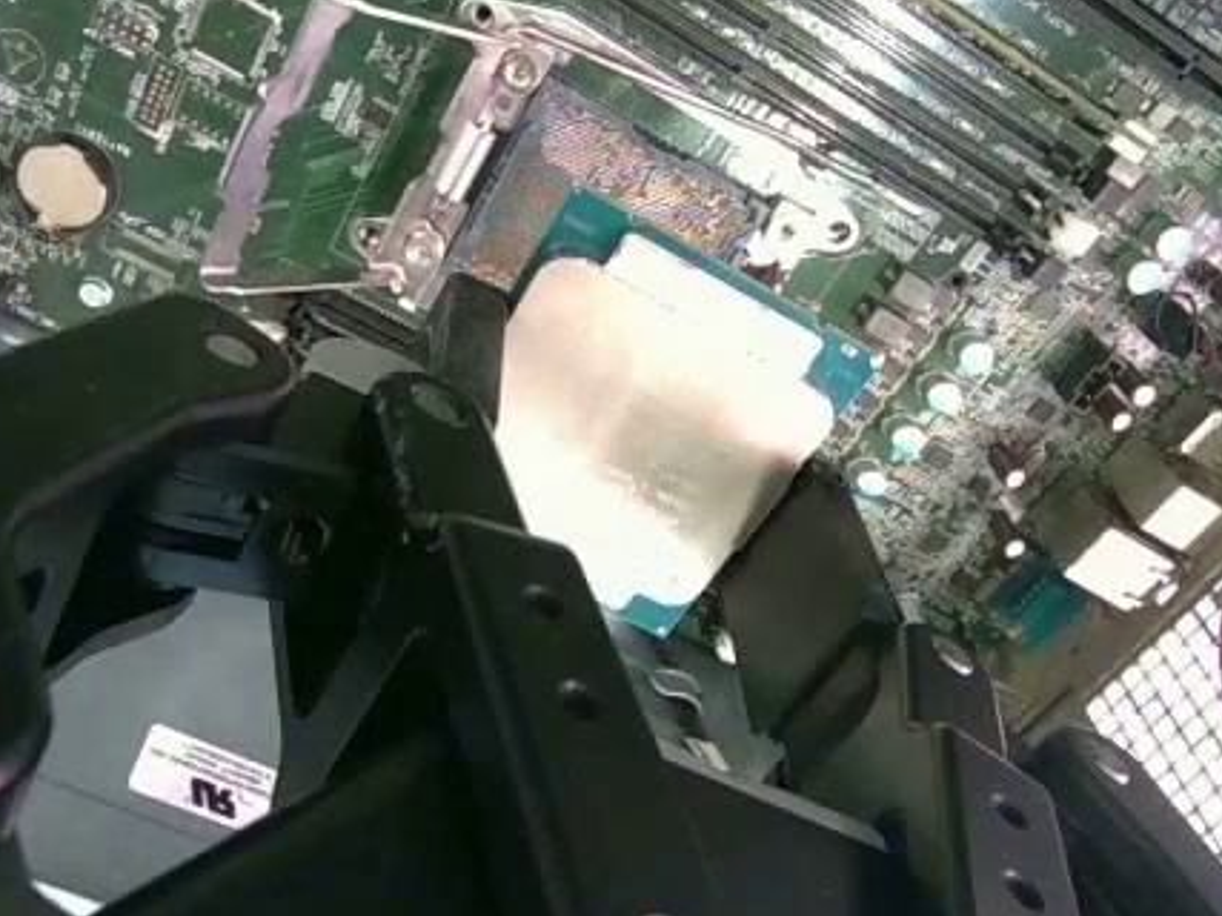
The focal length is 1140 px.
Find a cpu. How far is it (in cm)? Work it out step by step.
Location: (656, 439)
Opposite edges: (507, 331), (773, 504)
Size in the image = sqrt((773 - 507)^2 + (504 - 331)^2) = 317 px
Physical size ≈ 4.2 cm
Distance = focal length * physical size / size in the image = 1140 * 4.2 / 317 = 15.1 cm
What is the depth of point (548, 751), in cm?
7.2
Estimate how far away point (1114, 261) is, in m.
0.268
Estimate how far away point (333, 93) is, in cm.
25.2
